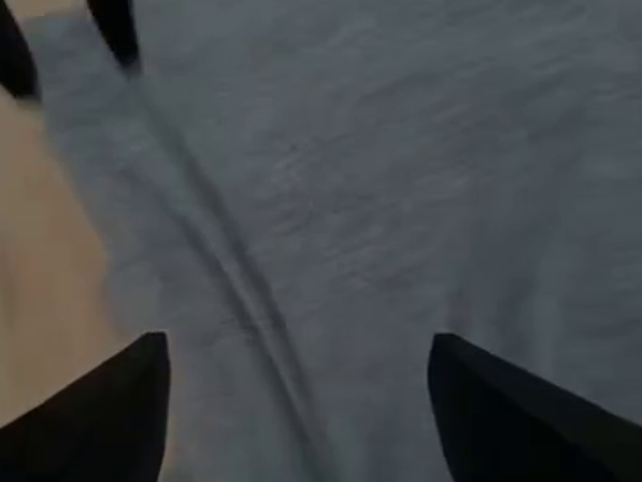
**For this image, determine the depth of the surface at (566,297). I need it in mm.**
Roughly 190 mm.

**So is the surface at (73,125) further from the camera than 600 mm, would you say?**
No.

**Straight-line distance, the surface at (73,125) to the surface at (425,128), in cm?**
Roughly 16.1 cm.

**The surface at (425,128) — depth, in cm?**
Roughly 21.6 cm.

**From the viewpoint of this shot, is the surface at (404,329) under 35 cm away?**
Yes.

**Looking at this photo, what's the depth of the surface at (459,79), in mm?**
Roughly 217 mm.

